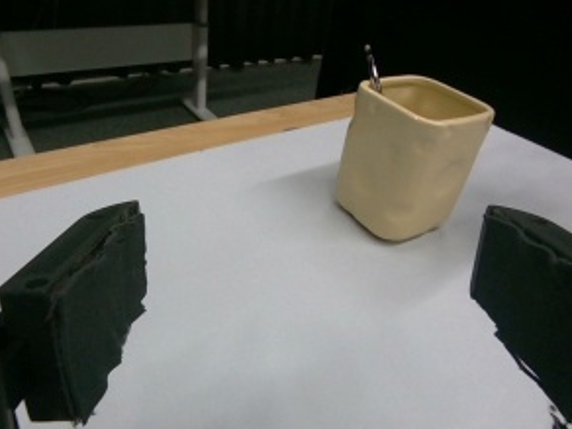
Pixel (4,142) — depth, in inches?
Around 60.5 inches.
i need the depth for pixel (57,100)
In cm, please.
182.0 centimetres from the camera.
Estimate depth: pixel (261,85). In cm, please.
229.8 centimetres, roughly.
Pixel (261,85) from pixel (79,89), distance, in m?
Close to 0.911 metres.
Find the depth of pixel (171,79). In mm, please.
About 2195 millimetres.
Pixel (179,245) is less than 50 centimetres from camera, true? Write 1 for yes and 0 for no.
1
